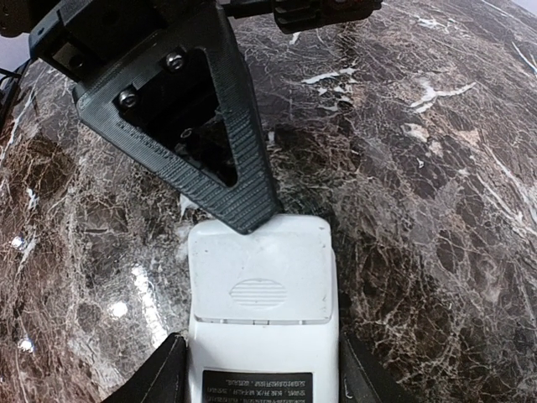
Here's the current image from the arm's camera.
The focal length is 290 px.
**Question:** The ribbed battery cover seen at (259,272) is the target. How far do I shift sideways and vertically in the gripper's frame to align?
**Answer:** Left: 0.001 metres, then up: 0.026 metres

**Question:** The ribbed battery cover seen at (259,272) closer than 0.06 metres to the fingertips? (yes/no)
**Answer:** Yes

